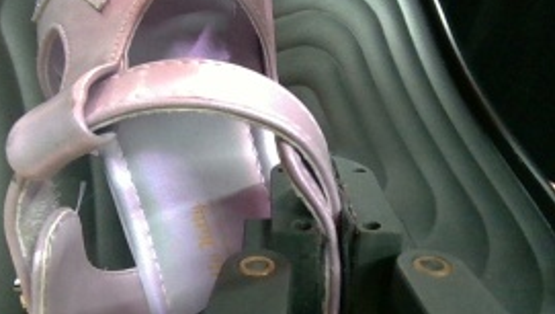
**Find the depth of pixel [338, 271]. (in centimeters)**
Approximately 8.6 centimeters.

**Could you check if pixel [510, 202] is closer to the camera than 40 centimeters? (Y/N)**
Y

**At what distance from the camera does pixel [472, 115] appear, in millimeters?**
235 millimeters from the camera.

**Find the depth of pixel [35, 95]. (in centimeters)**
It's about 17.1 centimeters away.

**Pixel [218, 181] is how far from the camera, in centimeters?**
It's roughly 13.8 centimeters from the lens.

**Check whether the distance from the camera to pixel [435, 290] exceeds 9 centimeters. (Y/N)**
N

